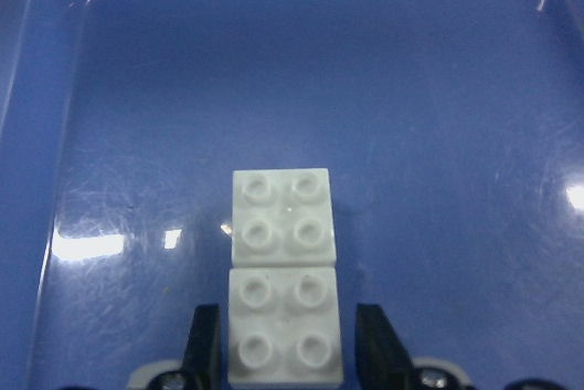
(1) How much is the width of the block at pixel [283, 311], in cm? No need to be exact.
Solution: roughly 3 cm
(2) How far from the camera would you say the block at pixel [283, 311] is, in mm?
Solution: roughly 147 mm
